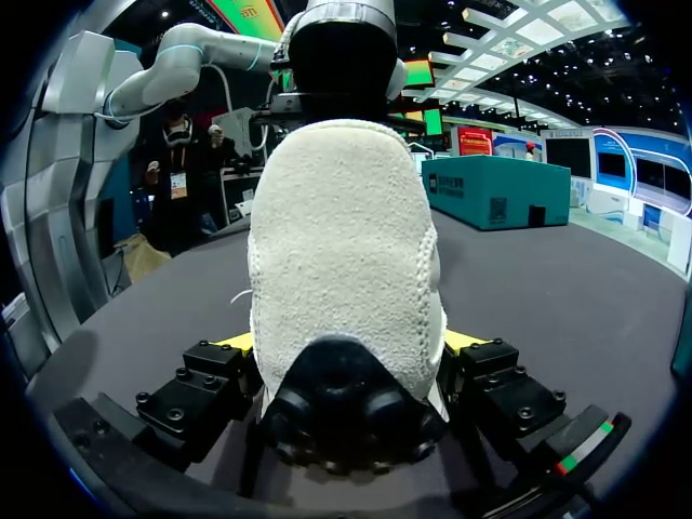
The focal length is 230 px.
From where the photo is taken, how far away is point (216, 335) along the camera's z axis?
0.515 ft

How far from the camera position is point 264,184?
7.5 centimetres

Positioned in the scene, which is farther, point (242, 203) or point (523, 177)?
point (242, 203)

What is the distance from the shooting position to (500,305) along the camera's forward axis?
0.542ft

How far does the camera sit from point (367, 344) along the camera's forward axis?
0.065 m

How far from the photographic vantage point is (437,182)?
56.6cm

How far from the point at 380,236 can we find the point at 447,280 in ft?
0.595

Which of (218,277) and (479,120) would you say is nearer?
(218,277)

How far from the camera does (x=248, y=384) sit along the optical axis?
0.259 feet

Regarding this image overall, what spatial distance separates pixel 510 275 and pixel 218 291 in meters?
0.334

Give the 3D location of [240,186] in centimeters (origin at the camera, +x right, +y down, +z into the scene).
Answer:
(-109.5, -61.7, 203.7)

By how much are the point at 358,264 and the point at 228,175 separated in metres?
2.214

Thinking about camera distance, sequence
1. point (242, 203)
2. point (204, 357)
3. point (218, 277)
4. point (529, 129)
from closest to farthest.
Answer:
point (204, 357) < point (218, 277) < point (242, 203) < point (529, 129)

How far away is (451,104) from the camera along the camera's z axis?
597.8 cm

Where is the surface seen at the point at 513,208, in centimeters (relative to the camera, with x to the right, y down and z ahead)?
(31.2, -7.8, 35.7)

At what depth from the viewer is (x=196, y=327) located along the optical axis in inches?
6.51

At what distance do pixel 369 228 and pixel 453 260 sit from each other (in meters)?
0.235

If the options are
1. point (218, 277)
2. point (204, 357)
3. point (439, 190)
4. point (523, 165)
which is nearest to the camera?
point (204, 357)

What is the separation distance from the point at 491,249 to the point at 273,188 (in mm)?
318

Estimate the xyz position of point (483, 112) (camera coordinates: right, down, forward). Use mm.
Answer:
(4506, -4607, 5826)

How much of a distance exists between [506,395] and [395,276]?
5.5 centimetres

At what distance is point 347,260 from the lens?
2.72 inches

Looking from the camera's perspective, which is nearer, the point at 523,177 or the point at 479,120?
the point at 523,177
